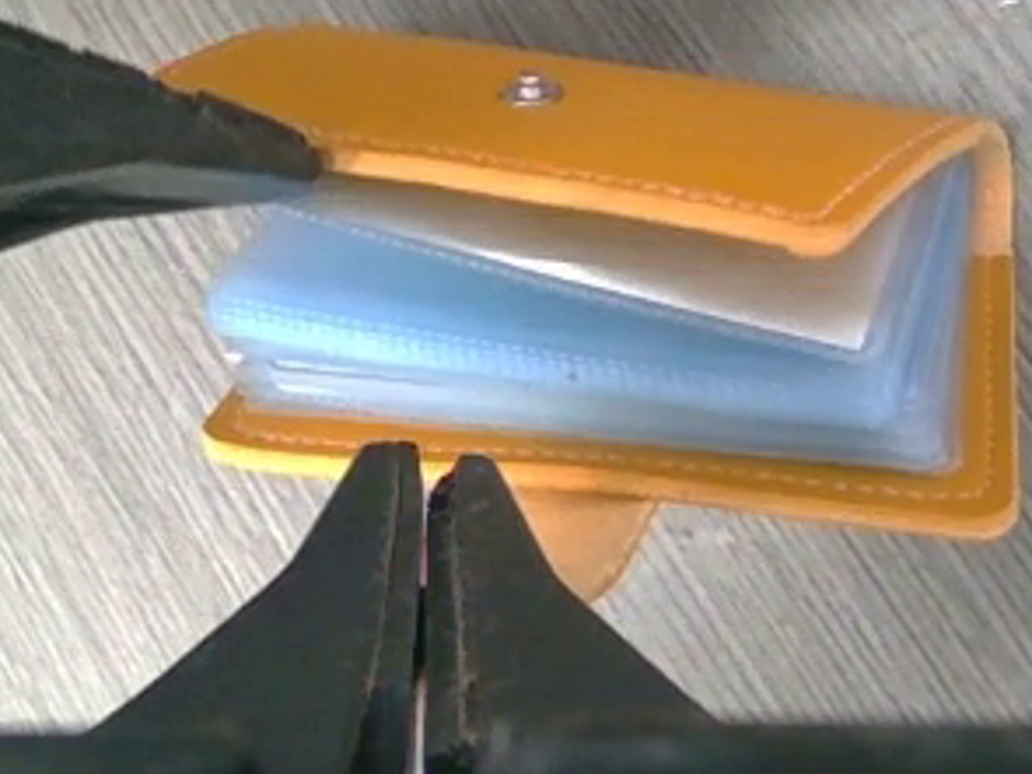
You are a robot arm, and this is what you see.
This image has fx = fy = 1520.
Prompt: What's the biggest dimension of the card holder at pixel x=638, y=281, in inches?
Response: 3.9 in

